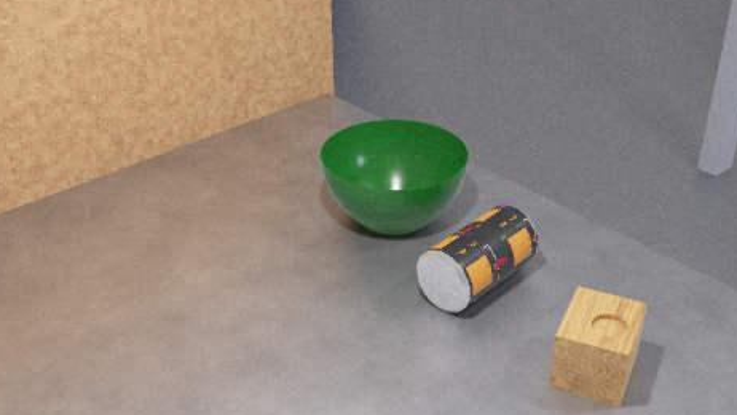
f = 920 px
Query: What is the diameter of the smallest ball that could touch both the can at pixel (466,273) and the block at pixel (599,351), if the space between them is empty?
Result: 3 inches
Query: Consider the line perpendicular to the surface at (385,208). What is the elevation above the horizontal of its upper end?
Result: 16°
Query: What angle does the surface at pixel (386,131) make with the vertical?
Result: 8°
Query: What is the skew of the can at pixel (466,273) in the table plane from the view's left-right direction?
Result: 46°
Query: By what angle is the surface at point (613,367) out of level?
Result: 90°
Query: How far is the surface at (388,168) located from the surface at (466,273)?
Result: 10 inches
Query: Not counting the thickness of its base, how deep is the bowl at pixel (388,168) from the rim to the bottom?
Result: 3 inches
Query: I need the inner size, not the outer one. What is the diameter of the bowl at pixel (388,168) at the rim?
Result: 6 inches
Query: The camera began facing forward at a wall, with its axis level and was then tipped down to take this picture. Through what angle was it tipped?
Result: 32°
